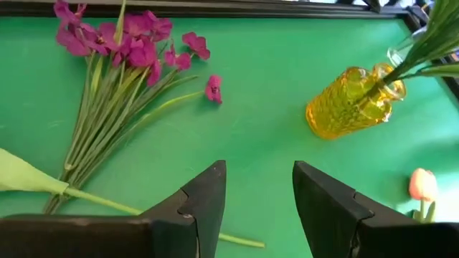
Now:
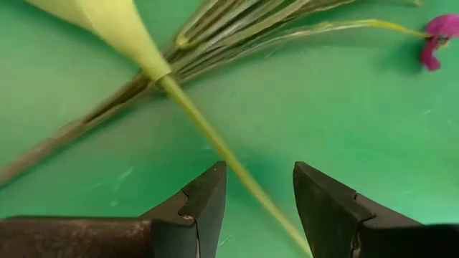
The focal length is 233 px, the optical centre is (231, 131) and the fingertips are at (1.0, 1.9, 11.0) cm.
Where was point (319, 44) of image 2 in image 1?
[153, 123]
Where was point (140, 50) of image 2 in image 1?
[46, 183]
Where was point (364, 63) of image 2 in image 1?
[185, 118]
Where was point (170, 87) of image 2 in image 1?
[73, 192]
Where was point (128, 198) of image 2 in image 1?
out of view
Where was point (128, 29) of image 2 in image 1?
[33, 177]
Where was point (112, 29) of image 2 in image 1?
[24, 181]
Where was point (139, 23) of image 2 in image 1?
[38, 171]
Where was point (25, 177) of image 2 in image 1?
out of view
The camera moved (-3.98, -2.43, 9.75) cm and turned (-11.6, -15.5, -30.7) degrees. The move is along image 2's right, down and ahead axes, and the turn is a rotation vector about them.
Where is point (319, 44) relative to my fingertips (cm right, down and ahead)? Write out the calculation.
Same point in image 1: (153, 123)
Lens distortion: small
Corrected for the turn = (153, 123) rotated by (11.6, 15.5, 30.7) degrees = (241, 56)
Shift in x = 241 - 319 = -78 px
Pixels from centre = 241 - 231 = 10 px
Depth = (focal length × move right - pixels from centre × move ahead) / shift = (233 × (-3.98) - 10 × 9.75) / (-78) = (-927.34 - 97.5) / (-78) = -1024.84 / (-78) = 13.1 cm
Right of the camera = (x - centre x) × depth / focal length = (319 - 231) × 13.1 / 233 = 4.9 cm
Down from the camera = (y - centre y) × depth / focal length = (44 - 131) × 13.1 / 233 = -4.9 cm
Offset = (right, down, depth) - fingertips = (4.9, -4.9, 13.1) - (1.0, 1.9, 11.0) = (3.9, -6.8, 2.1) cm
Would closing now pinch that exact spot? no
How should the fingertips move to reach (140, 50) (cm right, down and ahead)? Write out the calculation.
Same point in image 1: (46, 183)
Lens distortion: small
Corrected for the turn = (46, 183) rotated by (11.6, 15.5, 30.7) degrees = (139, 61)
Shift in y = 61 - 50 = 11 px
Pixels from centre = 61 - 131 = -70 px
Depth = (focal length × move down - pixels from centre × move ahead) / shift = (233 × (-2.43) - (-70) × 9.75) / 11 = (-566.19 - (-682.5)) / 11 = 116.31 / 11 = 10.6 cm
Right of the camera = (x - centre x) × depth / focal length = (140 - 231) × 10.6 / 233 = -4.1 cm
Down from the camera = (y - centre y) × depth / focal length = (50 - 131) × 10.6 / 233 = -3.7 cm
Offset = (right, down, depth) - fingertips = (-4.1, -3.7, 10.6) - (1.0, 1.9, 11.0) = (-5.1, -5.6, -0.4) cm
Would closing now pinch that exact spot? no
